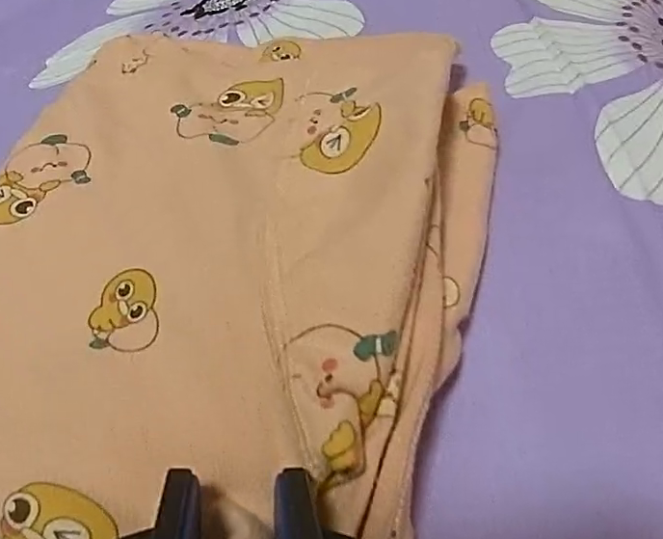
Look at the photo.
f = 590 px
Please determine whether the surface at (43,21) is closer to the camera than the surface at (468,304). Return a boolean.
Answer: false
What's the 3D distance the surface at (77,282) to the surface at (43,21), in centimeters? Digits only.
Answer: 37.9
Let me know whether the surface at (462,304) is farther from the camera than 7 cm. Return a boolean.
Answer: true
